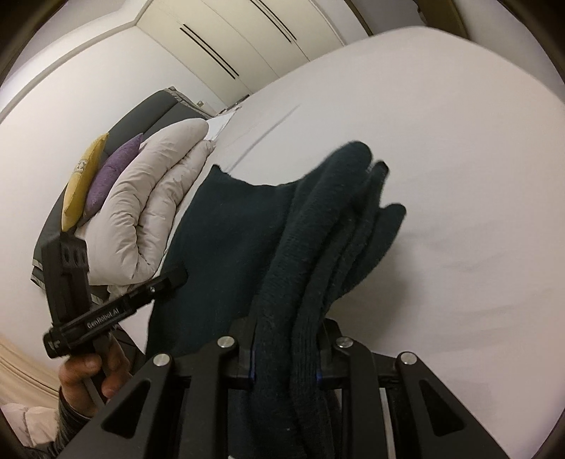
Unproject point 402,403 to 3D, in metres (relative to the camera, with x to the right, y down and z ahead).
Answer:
(0.038, 0.051, 0.048)

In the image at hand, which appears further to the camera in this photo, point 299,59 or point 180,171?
point 299,59

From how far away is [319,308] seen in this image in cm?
8.9

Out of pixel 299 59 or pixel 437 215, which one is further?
pixel 299 59

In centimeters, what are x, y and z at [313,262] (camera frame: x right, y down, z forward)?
(1.3, 0.8, 9.4)

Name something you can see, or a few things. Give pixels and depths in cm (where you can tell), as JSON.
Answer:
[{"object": "yellow pillow", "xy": [82, 180]}, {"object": "purple pillow", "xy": [113, 169], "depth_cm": 61.2}, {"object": "folded beige duvet", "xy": [152, 197], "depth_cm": 66.6}]

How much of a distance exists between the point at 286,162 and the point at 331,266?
35.6 cm

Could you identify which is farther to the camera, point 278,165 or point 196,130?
point 196,130

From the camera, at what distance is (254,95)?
1169mm

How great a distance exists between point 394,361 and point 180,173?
2.946 feet

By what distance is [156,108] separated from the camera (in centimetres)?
127.8

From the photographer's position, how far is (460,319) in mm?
120

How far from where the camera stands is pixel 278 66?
1.59m

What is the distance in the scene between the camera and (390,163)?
24.5 centimetres

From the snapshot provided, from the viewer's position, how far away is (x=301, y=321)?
87 mm

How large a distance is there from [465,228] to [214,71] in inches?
99.62

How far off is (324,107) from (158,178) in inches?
24.63

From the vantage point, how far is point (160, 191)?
68.7cm
